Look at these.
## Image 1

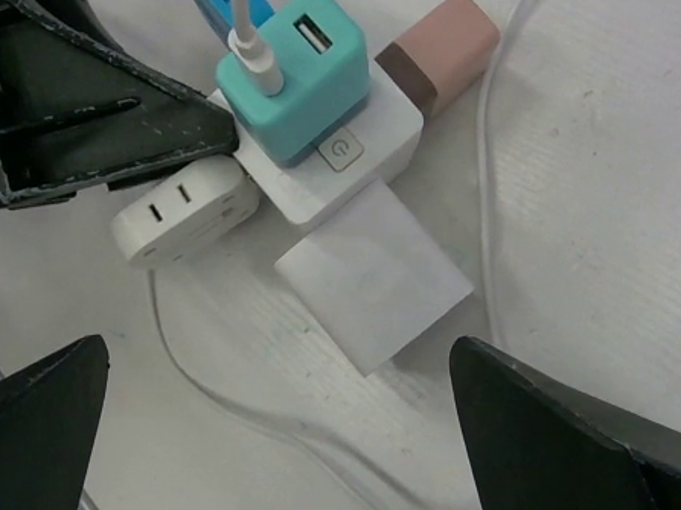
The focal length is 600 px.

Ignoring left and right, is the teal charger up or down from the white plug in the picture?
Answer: Up
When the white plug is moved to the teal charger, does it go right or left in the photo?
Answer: Right
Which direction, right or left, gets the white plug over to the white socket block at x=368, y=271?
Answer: Right
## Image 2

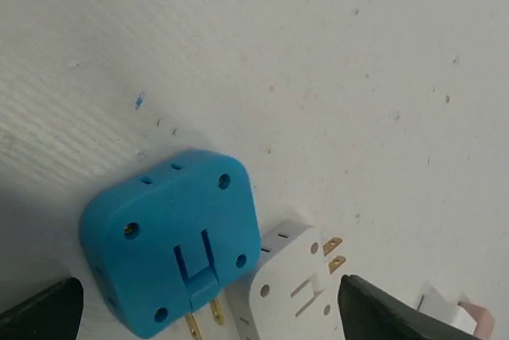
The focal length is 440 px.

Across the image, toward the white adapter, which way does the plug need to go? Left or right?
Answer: Right
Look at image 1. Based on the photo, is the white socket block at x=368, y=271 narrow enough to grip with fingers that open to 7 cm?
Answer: Yes
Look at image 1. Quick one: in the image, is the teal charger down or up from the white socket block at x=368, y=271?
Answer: Up
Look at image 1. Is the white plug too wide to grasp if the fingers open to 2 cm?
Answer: Yes
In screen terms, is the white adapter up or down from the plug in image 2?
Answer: Down
